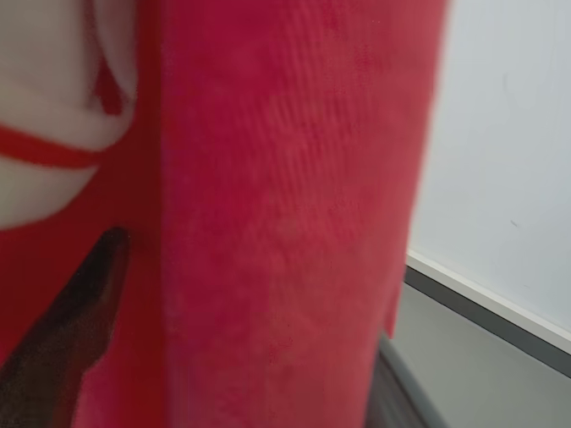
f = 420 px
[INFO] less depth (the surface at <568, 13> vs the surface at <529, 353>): surface at <568, 13>
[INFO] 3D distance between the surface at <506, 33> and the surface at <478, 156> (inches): 6
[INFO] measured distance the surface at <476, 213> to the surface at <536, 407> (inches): 11
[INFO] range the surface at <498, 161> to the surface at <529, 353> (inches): 11
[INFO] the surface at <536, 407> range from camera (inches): 23
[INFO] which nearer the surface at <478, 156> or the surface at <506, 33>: surface at <506, 33>
